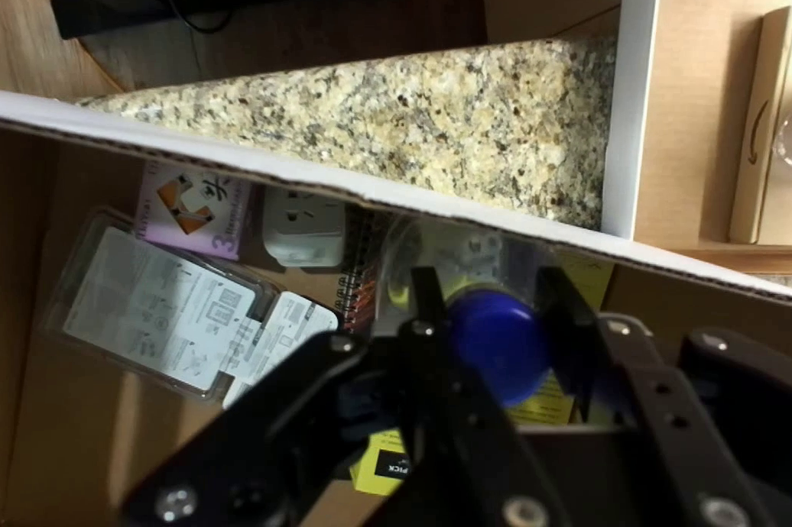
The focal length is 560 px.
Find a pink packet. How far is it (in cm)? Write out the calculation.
Location: (192, 207)
Edges: (138, 198), (244, 221)
Apparent span = sqrt((244 - 138)^2 + (221 - 198)^2) = 108 px
Real span ≈ 6.0 cm
Distance from the camera = focal length * real span / apparent span = 560 * 6.0 / 108 = 31.1 cm
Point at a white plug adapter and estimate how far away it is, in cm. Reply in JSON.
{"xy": [303, 232], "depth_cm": 34.1}
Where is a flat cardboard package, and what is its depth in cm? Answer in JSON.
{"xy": [770, 85], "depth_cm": 39.0}
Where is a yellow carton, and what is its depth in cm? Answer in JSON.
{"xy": [382, 470], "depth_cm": 39.3}
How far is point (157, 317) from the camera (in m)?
0.37
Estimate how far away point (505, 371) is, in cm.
15.2
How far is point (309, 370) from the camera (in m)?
0.11
